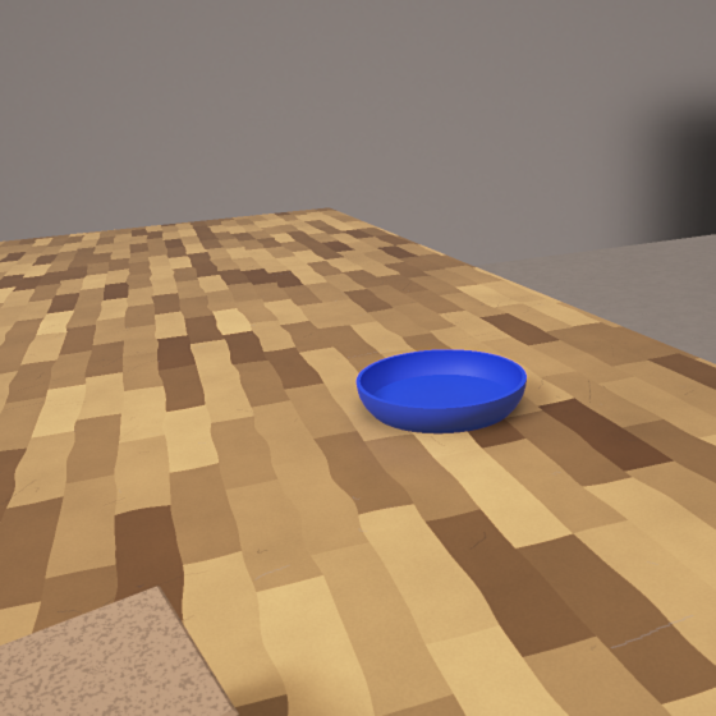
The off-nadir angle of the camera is 72°.
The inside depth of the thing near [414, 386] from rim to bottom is 1 centimeter.
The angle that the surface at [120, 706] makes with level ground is 0°.
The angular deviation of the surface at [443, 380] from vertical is 89°.
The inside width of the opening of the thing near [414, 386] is 8 centimeters.
